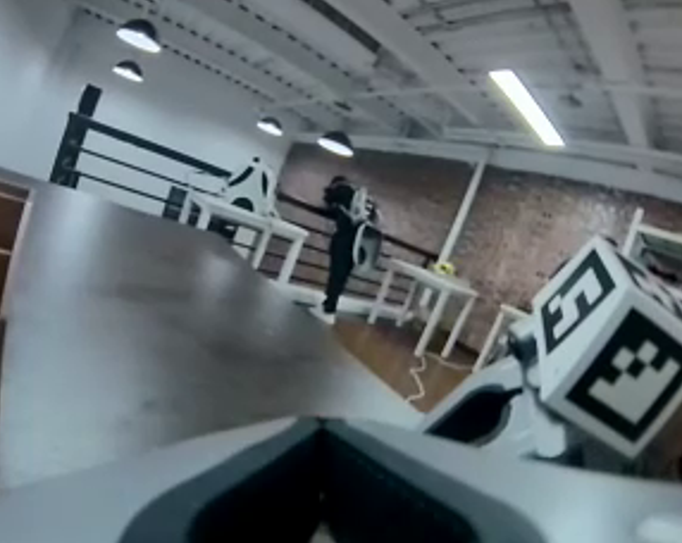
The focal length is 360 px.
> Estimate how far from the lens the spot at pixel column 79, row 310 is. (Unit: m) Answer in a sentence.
It's roughly 0.32 m from the lens.
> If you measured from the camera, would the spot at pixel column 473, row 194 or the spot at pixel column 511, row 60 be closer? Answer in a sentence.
Pretty sure it's the spot at pixel column 511, row 60.
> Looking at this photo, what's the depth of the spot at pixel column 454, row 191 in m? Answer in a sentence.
It's 3.37 m away.
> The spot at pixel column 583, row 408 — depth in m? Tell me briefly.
About 0.15 m from the camera.
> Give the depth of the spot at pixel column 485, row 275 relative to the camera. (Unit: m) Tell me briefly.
Roughly 3.17 m.
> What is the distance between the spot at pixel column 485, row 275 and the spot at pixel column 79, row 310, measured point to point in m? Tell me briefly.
3.26 m
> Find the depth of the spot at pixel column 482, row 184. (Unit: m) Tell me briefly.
About 3.25 m from the camera.
